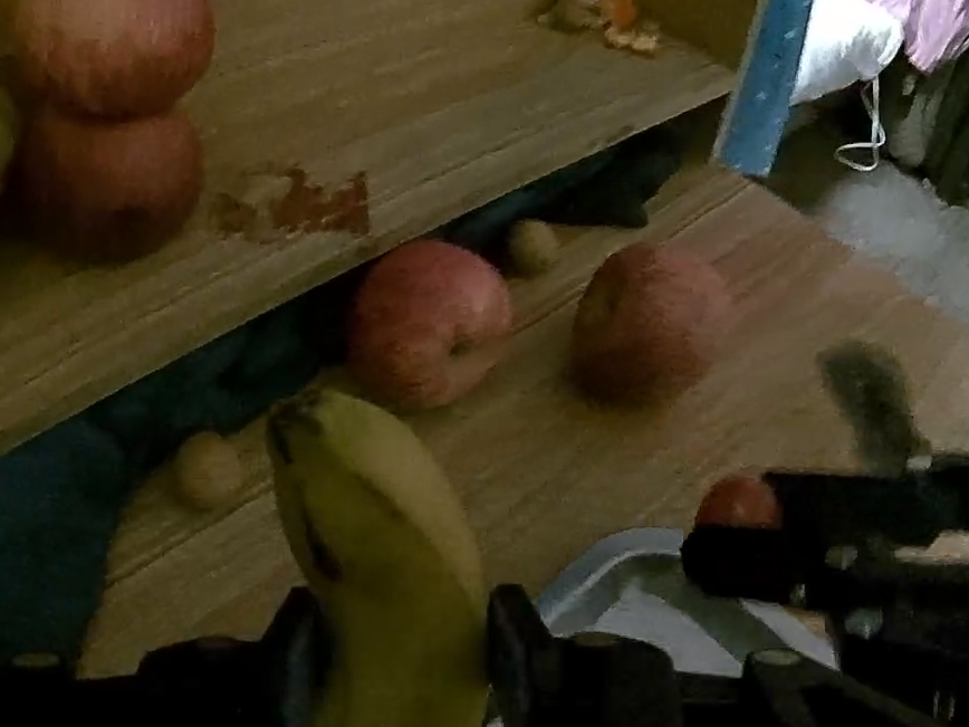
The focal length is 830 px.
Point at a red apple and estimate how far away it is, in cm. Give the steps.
Location: (431, 311)
Endpoints: (353, 302), (500, 353)
Size in the image = √((500 - 353)² + (353 - 302)²) = 156 px
Real size ≈ 6.1 cm
Depth = focal length · real size / size in the image = 830 · 6.1 / 156 = 32.5 cm
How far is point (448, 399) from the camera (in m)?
0.324
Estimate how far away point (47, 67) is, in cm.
22.2
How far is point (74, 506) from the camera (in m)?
0.262
